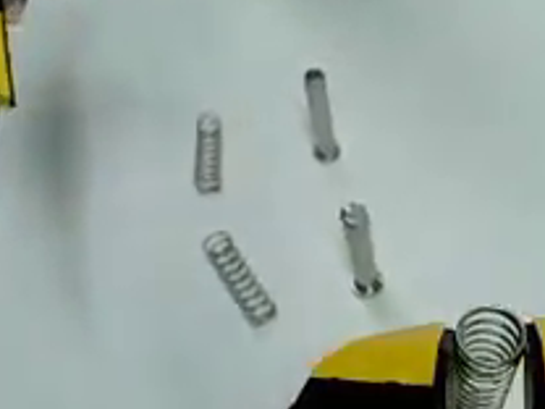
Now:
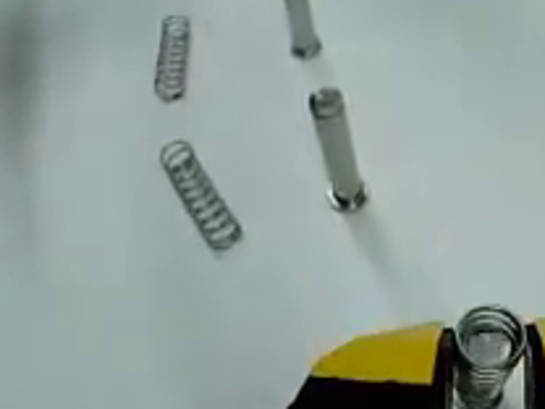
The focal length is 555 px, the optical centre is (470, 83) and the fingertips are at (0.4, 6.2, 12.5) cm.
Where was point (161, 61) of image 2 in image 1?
[198, 156]
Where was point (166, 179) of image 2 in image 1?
[208, 264]
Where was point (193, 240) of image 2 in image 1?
[234, 317]
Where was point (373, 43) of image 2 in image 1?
[386, 140]
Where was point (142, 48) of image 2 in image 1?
[180, 142]
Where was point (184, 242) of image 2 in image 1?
[225, 319]
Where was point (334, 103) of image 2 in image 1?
[359, 215]
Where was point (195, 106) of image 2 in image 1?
[229, 197]
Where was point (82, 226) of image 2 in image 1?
[132, 301]
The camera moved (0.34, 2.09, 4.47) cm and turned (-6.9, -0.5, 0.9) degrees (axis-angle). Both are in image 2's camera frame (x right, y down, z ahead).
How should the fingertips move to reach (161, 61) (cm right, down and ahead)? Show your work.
Match in image 1: (198, 156)
Lens distortion: too large to triangulate
Estimated depth ≈ 25.4 cm
Right of the camera ≈ -15.9 cm
Down from the camera ≈ -1.1 cm
Offset = (right, down, depth) − fingertips = (-15.9, -1.1, 25.4) − (0.4, 6.2, 12.5) = (-16.3, -7.3, 12.9) cm
Between the fingers? no
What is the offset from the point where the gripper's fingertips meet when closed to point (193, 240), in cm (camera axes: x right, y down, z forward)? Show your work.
Match in image 1: (234, 317)
Lens distortion: noticeable, but triangulation still works here
Corrected for the turn = (234, 317) rotated by (6.9, 0.5, -0.9) degrees = (252, 244)
Shift in x = 252 − 193 = 59 px
Pixels from centre = 252 − 470 = -218 px
Depth = (focal length × move right − pixels from centre × move ahead) / shift = (555 × 0.34 − (-218) × 4.47) / 59 = (188.7 − (-974.46)) / 59 = 1163.16 / 59 = 19.7 cm
Right of the camera ≈ -11.1 cm
Down from the camera ≈ 6.3 cm
Offset = (right, down, depth) − fingertips = (-11.1, 6.3, 19.7) − (0.4, 6.2, 12.5) = (-11.5, 0.1, 7.2) cm
Between the fingers? no
